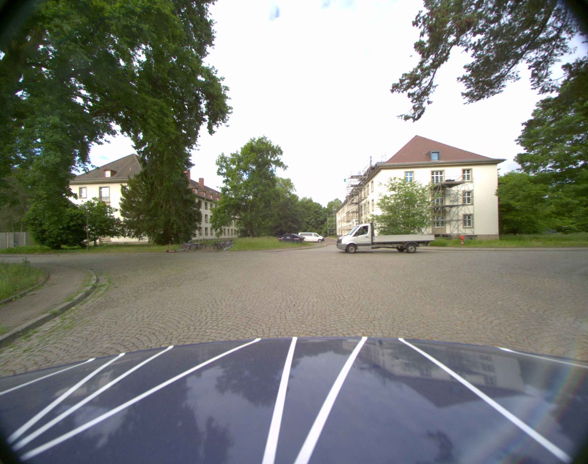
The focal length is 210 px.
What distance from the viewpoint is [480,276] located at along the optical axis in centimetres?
792

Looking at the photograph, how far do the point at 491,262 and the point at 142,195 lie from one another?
36.1 m

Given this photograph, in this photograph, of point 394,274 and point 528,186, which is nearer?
point 394,274

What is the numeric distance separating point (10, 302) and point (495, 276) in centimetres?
1543

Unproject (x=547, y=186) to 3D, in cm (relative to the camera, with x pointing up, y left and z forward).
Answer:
(503, -2638, 2154)

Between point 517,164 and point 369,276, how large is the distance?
34263 mm

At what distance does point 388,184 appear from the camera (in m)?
32.4

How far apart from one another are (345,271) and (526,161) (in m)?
29.6

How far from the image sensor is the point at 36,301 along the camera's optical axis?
5825 millimetres

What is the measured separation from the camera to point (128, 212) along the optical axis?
2625cm

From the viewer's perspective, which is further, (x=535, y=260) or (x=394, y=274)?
(x=535, y=260)

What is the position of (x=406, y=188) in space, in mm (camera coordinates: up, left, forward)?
(6209, -15211, 28122)

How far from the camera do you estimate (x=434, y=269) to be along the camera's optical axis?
9578mm

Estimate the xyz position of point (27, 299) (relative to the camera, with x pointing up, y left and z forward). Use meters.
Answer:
(-1.86, 7.64, 5.90)

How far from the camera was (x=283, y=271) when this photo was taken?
371 inches

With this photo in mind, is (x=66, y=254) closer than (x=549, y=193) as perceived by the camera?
No

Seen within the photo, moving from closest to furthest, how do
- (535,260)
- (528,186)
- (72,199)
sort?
(72,199) < (535,260) < (528,186)

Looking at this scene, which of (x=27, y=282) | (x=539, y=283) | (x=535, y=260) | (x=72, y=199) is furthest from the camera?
(x=535, y=260)

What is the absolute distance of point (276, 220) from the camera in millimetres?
56389

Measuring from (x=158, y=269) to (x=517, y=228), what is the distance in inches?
2517

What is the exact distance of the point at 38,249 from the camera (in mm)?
25503

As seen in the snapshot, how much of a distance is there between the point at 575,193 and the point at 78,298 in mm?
37909

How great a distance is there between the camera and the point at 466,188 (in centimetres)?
3137
